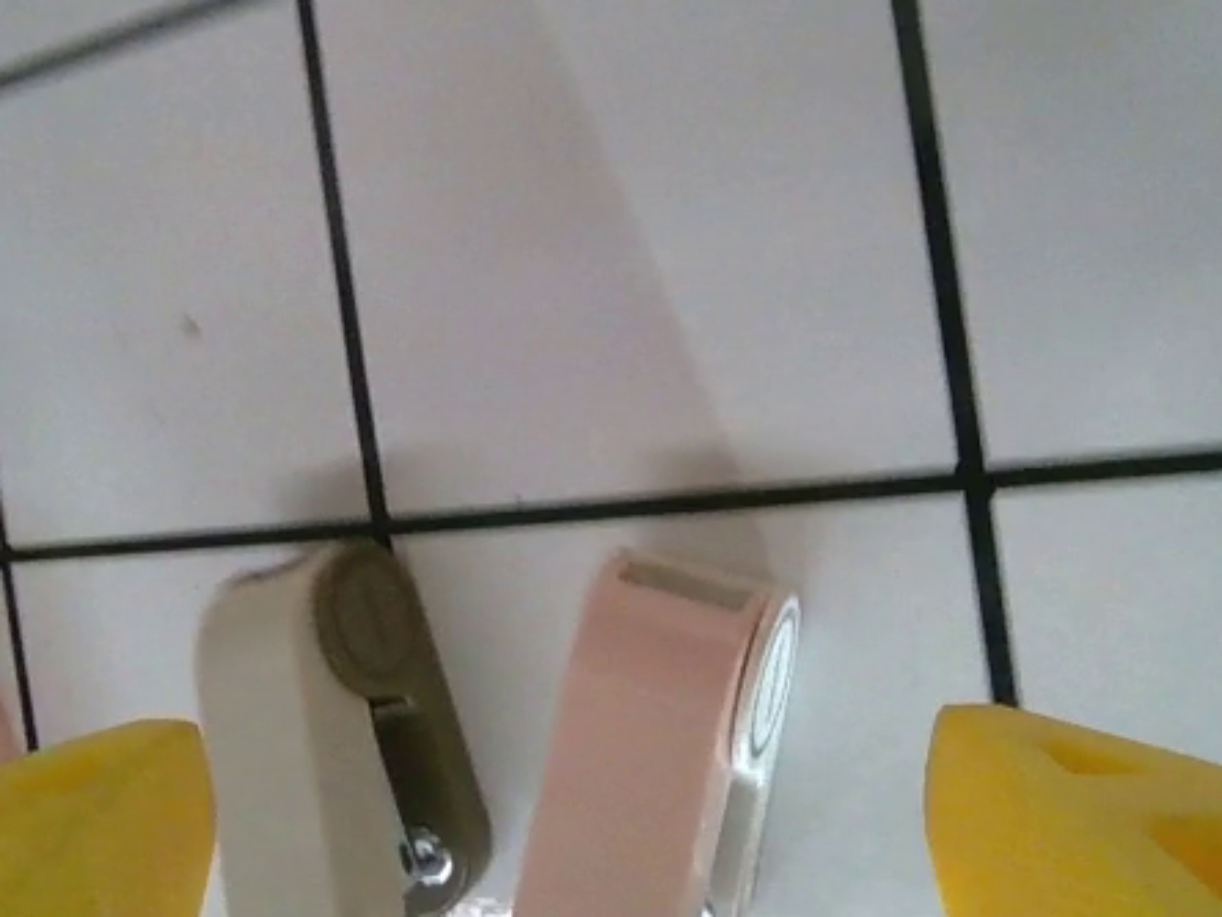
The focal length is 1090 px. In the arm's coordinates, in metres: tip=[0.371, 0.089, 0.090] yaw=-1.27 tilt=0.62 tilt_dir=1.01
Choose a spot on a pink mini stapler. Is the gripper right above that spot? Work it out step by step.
Pink mini stapler: pixel (650, 772)
Going straight down, the gripper lands at: (732, 631)
Error right in the image ≈ -0.008 m
Error up in the image ≈ -0.017 m
Image right, in the arm's axes = (cos(yaw), sin(yaw)) = (cos(-1.27), sin(-1.27)) = (0.296, -0.955)
Image up, in the arm's axes = (-sin(yaw), cos(yaw)) = (0.955, 0.296)
Move = error right × image right + error up × image up = -0.008 × (0.296, -0.955) + (-0.017) × (0.955, 0.296) = (-0.019, 0.003) m
Target = tip + move = (0.371, 0.089) + (-0.019, 0.003) = (0.352, 0.092) m
Distance to move = √((-0.019)² + 0.003²) = 0.019 m
Lined up (within 0.02 m)? 0.019 < 0.02, so yes
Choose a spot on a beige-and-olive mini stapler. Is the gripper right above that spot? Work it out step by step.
Beige-and-olive mini stapler: pixel (334, 786)
Going straight down, the gripper lands at: (732, 631)
Error right in the image ≈ -0.060 m
Error up in the image ≈ -0.028 m
Image right, in the arm's axes = (cos(yaw), sin(yaw)) = (cos(-1.27), sin(-1.27)) = (0.296, -0.955)
Image up, in the arm's axes = (-sin(yaw), cos(yaw)) = (0.955, 0.296)
Move = error right × image right + error up × image up = -0.060 × (0.296, -0.955) + (-0.028) × (0.955, 0.296) = (-0.044, 0.049) m
Target = tip + move = (0.371, 0.089) + (-0.044, 0.049) = (0.327, 0.138) m
Distance to move = √((-0.044)² + 0.049²) = 0.066 m
Lined up (within 0.02 m)? 0.066 ≥ 0.02, so no
